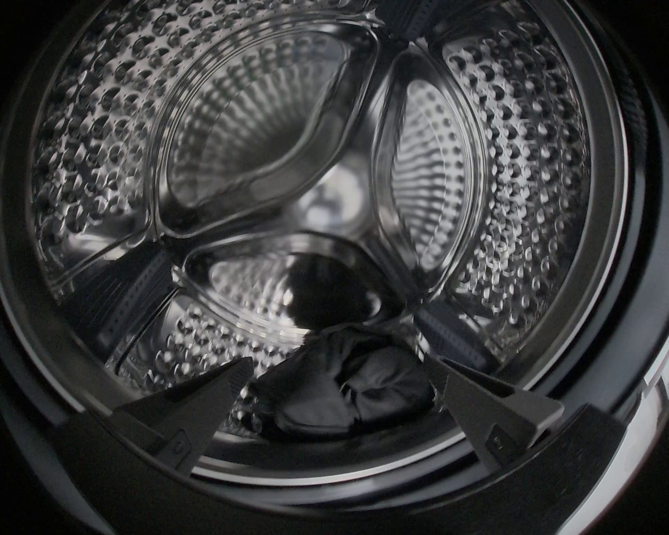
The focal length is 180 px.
Q1. Tell me the distance between the camera and point <303, 163>. Reply in plain English.
A1. Roughly 6.9 in.

Q2. Tell me which of point <332, 390> and point <218, 255> is more distant from the lens. Reply in plain English.
A2. That would be point <218, 255>.

Q3. Which one is closer up, point <210, 245> or point <325, 131>? Reply in plain English.
A3. point <325, 131>

Q4. Is point <425, 328> further away from the camera than point <310, 163>? Answer yes or no.
A4. yes

